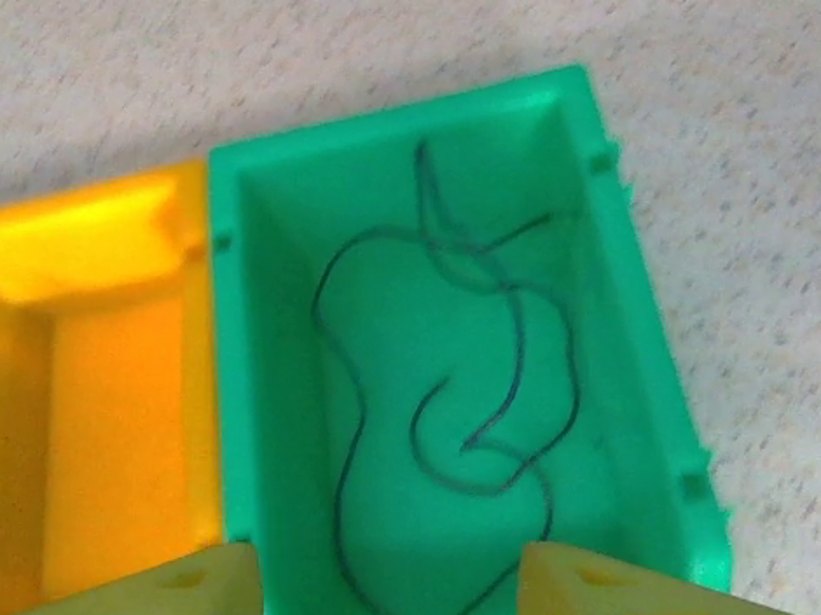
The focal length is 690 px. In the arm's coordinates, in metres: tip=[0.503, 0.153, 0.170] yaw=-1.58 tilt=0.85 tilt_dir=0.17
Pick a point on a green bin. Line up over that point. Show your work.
Green bin: at (638, 334)
Spot straight below the gripper: (477, 583)
Gap right in the image ≈ 0.049 m
Gap up in the image ≈ 0.057 m
Image right, in the arm's axes = (cos(yaw), sin(yaw)) = (cos(-1.58), sin(-1.58)) = (-0.009, -1.000)
Image up, in the arm's axes = (-sin(yaw), cos(yaw)) = (1.000, -0.009)
Move = gap right × image right + gap up × image up = 0.049 × (-0.009, -1.000) + 0.057 × (1.000, -0.009) = (0.057, -0.050) m
Target = tip + move = (0.503, 0.153) + (0.057, -0.050) = (0.560, 0.103) m
Distance to move = √(0.057² + (-0.050)²) = 0.076 m
Lined up before the move (within 0.02 m)? 0.076 ≥ 0.02, so no
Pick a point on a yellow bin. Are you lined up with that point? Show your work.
Yellow bin: at (27, 404)
Spot straight below the gripper: (477, 583)
Gap right in the image ≈ -0.176 m
Gap up in the image ≈ 0.068 m
Image right, in the arm's axes = (cos(yaw), sin(yaw)) = (cos(-1.58), sin(-1.58)) = (-0.009, -1.000)
Image up, in the arm's axes = (-sin(yaw), cos(yaw)) = (1.000, -0.009)
Move = gap right × image right + gap up × image up = -0.176 × (-0.009, -1.000) + 0.068 × (1.000, -0.009) = (0.070, 0.175) m
Target = tip + move = (0.503, 0.153) + (0.070, 0.175) = (0.573, 0.328) m
Distance to move = √(0.070² + 0.175²) = 0.188 m
Lined up (within 0.02 m)? 0.188 ≥ 0.02, so no
